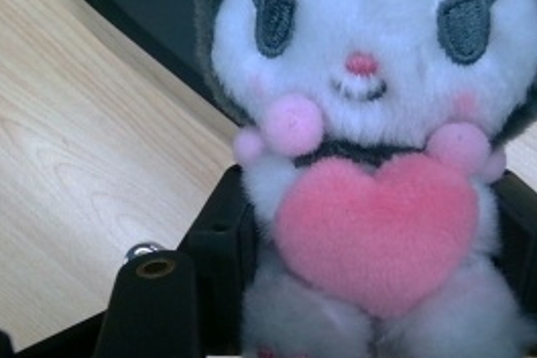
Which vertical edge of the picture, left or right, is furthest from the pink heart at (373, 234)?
left
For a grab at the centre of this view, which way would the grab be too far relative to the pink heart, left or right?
left
